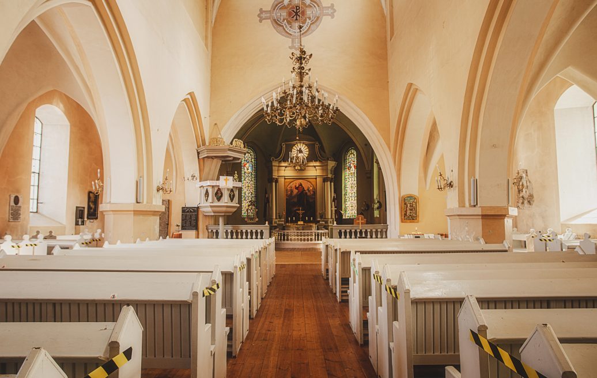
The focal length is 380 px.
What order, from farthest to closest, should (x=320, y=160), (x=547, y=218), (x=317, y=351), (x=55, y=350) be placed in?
(x=320, y=160), (x=547, y=218), (x=317, y=351), (x=55, y=350)

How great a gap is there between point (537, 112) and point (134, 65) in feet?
34.2

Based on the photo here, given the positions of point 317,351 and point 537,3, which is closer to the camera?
point 317,351

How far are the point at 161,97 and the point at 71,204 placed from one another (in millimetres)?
4863

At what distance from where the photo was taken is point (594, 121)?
1023 centimetres

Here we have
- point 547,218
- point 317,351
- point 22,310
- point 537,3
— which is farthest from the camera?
point 547,218

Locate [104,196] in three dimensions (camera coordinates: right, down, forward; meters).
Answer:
(-5.42, 0.20, 10.62)

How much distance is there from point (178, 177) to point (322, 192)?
893 centimetres

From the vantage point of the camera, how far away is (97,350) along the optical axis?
4.24 feet

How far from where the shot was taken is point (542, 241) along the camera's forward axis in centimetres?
770

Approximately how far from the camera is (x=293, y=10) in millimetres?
11641

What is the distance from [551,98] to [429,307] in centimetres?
1072

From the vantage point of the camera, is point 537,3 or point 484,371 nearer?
point 484,371

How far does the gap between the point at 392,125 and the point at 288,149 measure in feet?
28.1

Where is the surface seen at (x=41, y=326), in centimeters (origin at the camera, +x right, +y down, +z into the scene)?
(-98, 53, 146)

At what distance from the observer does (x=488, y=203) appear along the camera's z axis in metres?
6.19

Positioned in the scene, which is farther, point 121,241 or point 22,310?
point 121,241

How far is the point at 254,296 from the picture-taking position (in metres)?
4.43

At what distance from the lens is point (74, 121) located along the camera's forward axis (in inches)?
410

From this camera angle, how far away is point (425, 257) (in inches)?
131

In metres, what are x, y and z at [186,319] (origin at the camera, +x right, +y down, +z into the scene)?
(-0.63, 0.74, 2.17)

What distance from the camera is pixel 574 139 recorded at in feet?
33.9

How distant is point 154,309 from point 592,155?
1183cm
